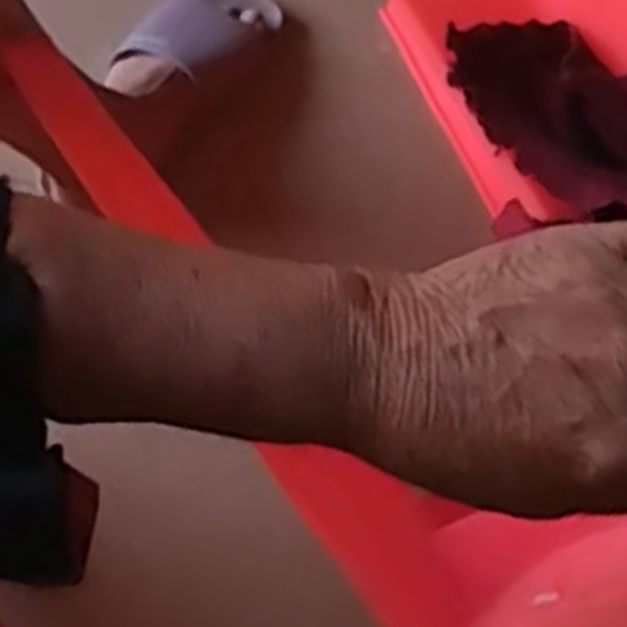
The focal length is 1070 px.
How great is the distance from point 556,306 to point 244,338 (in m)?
0.09

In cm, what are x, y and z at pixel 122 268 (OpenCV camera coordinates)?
(-5.3, -1.3, 29.8)

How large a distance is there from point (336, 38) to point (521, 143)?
584 mm

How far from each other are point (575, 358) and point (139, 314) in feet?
0.38

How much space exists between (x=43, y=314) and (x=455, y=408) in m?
0.11

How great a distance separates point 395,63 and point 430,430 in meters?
0.63

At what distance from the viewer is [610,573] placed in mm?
419

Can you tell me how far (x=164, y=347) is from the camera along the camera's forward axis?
0.963 feet

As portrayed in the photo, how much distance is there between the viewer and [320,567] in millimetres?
897

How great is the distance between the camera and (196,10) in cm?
82.6

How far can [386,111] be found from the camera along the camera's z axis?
881 mm

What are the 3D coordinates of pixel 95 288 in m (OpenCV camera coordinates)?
(-0.059, -0.007, 0.294)

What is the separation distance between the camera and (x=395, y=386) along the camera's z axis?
0.970ft

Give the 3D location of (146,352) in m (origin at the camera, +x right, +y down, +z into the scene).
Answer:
(-0.045, 0.010, 0.293)

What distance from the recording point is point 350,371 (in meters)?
0.30

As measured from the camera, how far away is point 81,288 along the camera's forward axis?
29.5 cm

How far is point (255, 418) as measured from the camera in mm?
299
